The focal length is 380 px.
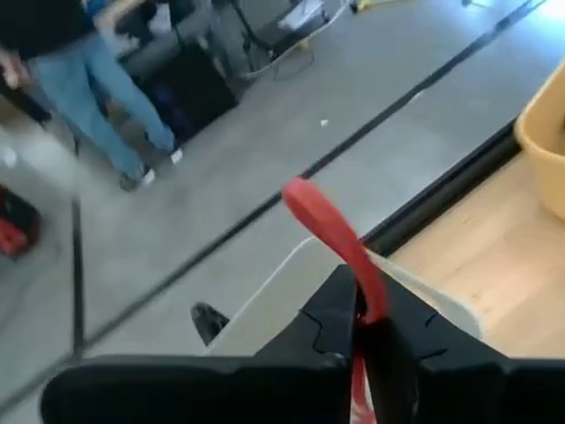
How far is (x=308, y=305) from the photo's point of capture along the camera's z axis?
77mm

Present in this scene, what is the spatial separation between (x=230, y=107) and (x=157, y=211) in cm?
92.8

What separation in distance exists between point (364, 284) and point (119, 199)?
2.753 m

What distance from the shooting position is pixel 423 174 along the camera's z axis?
4.774ft

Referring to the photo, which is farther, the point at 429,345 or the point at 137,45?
the point at 137,45

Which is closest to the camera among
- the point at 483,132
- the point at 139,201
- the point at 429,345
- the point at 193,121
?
the point at 429,345

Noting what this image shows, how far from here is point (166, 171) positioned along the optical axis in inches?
100.83

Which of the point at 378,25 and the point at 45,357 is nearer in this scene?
the point at 45,357

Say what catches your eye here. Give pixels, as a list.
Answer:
- red rubber band [321, 224]

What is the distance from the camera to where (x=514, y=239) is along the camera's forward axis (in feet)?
0.901

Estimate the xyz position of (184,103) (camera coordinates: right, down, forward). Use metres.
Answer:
(-0.640, -0.718, 2.597)

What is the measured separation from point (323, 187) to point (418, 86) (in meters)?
0.738

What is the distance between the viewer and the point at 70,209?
115.16 inches

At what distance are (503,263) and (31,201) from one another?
382.1 cm

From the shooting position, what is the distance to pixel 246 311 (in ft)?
0.852

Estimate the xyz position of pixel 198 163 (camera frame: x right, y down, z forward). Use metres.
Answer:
(-0.511, -0.301, 2.420)

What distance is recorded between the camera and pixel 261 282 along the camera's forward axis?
1.499m

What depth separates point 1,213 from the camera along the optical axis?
2.726 metres
